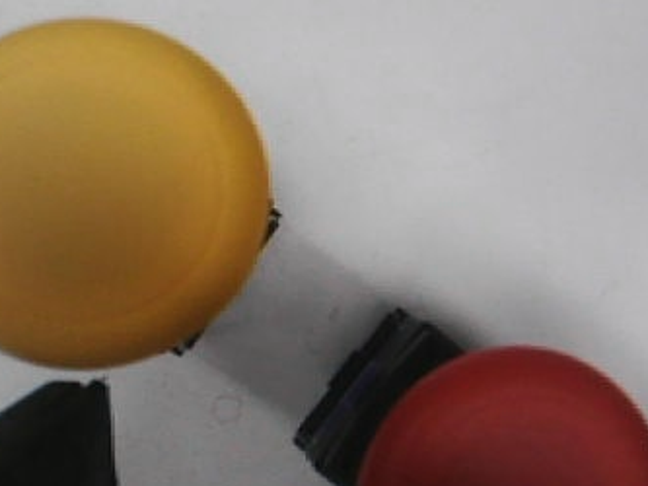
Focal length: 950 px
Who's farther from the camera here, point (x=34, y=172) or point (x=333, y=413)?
Point (x=333, y=413) is further away.
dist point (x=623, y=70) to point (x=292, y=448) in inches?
Approximately 4.0 inches.
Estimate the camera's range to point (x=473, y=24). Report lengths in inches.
The camera is 7.5 inches from point (x=473, y=24).
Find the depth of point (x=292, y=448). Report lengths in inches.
Roughly 7.2 inches.
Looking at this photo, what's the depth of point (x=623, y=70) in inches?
It's roughly 7.6 inches from the lens.
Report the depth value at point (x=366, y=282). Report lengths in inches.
Depth: 7.3 inches.
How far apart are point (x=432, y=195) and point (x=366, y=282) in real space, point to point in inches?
My estimate is 0.9 inches.
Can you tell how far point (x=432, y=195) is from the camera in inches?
Looks like 7.4 inches.
